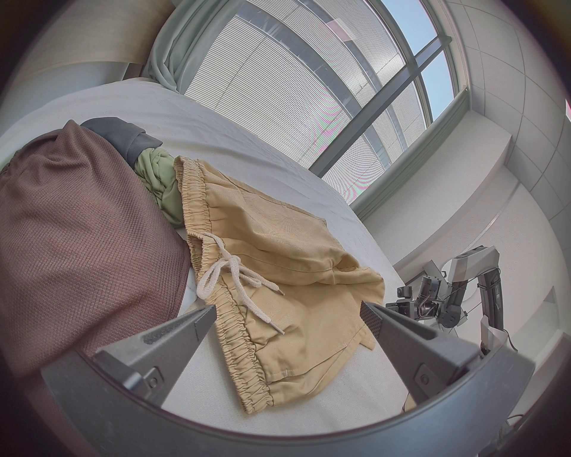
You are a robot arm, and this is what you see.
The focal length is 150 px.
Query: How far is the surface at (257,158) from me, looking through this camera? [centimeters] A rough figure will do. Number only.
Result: 53
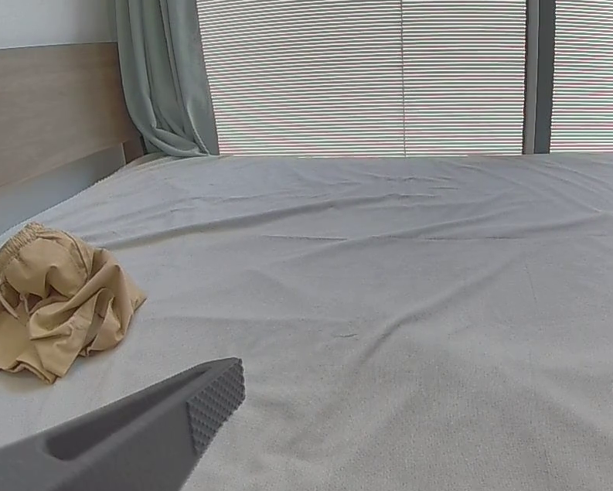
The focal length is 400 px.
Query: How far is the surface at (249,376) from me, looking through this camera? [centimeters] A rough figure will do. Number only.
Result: 54
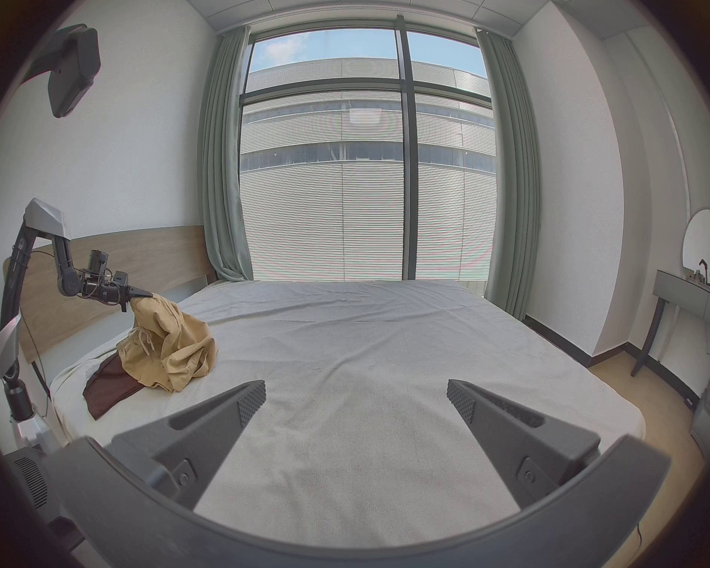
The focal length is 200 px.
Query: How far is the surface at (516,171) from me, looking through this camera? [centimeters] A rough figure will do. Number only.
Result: 115
